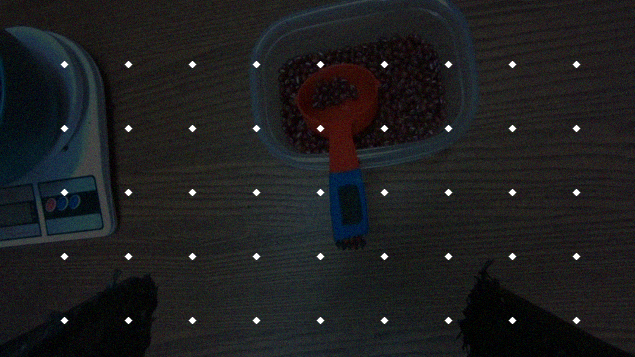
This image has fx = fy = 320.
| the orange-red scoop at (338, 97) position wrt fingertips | 18 mm right, then 18 mm up, then 208 mm forward |
